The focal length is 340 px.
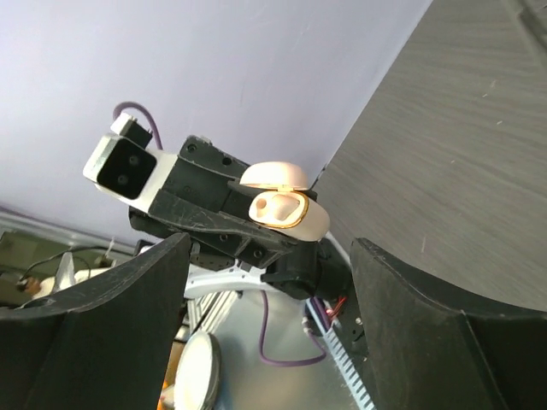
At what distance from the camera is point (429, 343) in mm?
74

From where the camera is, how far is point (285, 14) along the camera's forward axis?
0.632 metres

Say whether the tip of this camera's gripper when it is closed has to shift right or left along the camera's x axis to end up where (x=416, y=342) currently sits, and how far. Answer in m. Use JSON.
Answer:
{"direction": "right", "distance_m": 0.037}

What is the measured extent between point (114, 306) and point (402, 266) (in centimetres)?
8.3

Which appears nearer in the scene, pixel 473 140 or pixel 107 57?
pixel 473 140

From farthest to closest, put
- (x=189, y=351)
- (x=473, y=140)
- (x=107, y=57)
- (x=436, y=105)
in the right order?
(x=189, y=351)
(x=107, y=57)
(x=436, y=105)
(x=473, y=140)

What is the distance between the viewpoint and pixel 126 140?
10.02 inches

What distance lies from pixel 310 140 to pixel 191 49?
0.319 meters

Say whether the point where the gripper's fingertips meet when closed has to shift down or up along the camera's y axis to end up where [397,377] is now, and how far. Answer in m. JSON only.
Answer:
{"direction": "down", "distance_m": 0.031}

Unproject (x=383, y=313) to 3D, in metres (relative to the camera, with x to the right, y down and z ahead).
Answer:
(0.034, 0.035, 0.105)

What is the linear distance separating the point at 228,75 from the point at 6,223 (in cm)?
51.7

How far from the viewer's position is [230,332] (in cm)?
83.1

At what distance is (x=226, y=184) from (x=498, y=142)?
0.364m

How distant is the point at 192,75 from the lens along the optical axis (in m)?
0.637

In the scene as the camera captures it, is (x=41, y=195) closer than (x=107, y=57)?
No

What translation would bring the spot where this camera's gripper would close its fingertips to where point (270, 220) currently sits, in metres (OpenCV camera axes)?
(0.000, -0.009, 0.045)

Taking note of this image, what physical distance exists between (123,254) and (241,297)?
0.298 metres

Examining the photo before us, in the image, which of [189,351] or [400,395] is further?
[189,351]

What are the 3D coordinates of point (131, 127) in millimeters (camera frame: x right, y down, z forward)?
(-116, -62, 268)

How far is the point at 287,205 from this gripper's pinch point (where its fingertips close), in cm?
4.2

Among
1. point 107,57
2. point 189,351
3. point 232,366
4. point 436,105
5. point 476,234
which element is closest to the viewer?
point 476,234

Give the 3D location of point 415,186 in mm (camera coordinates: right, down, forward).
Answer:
(216, -27, 510)

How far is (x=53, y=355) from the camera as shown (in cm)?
5.9

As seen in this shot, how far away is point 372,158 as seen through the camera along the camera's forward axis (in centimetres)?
61.6

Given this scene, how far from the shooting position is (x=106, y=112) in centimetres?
62.5

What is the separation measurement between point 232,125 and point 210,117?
4.7 centimetres

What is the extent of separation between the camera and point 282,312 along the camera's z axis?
2.237 feet
